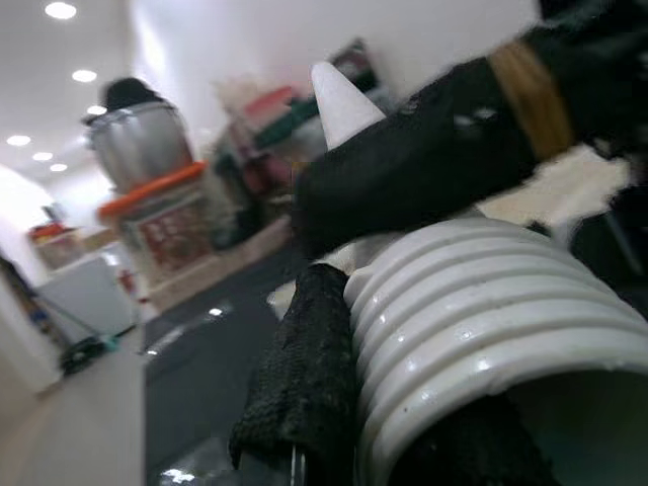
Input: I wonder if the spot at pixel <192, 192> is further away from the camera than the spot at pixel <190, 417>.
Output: yes
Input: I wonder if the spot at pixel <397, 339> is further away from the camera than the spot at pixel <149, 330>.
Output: no
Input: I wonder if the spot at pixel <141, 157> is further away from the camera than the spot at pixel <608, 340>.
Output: yes
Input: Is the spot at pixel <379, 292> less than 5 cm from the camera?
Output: no
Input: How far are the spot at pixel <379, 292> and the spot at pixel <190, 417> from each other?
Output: 45.5 cm
